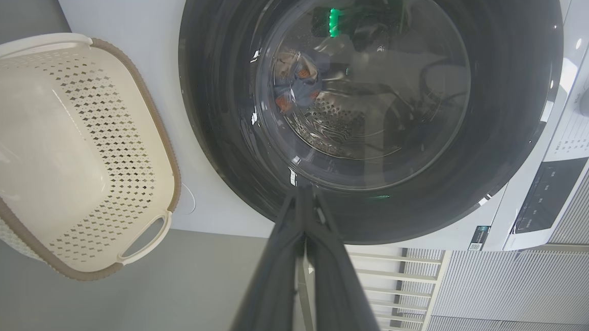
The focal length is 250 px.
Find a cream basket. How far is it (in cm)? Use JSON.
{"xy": [84, 177], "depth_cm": 41.8}
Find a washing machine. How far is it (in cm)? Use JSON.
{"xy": [387, 85], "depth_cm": 35.3}
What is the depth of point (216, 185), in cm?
47.3
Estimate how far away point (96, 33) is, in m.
0.367
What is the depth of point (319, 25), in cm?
33.1
